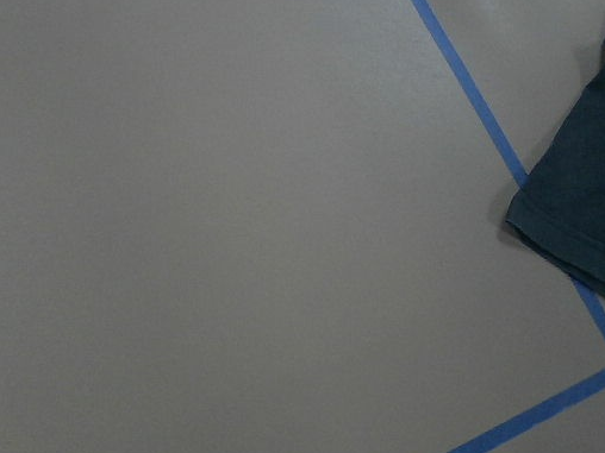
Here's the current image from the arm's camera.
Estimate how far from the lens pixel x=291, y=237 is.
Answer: 35.4 centimetres
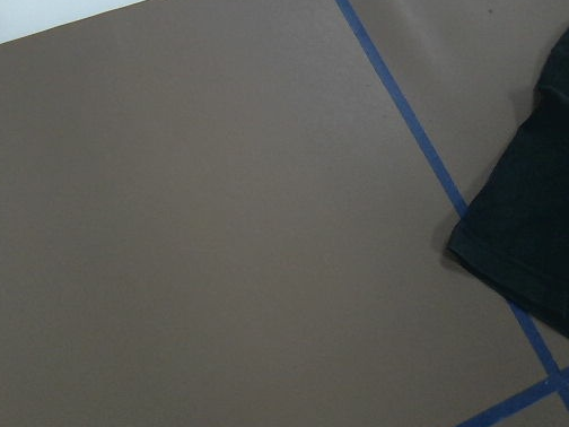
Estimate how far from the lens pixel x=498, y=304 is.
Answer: 38.4 centimetres
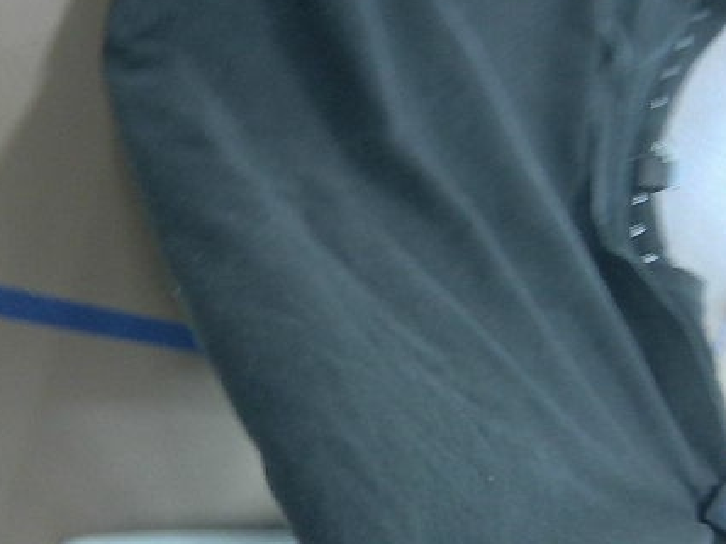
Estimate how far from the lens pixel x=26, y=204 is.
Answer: 24.5 centimetres
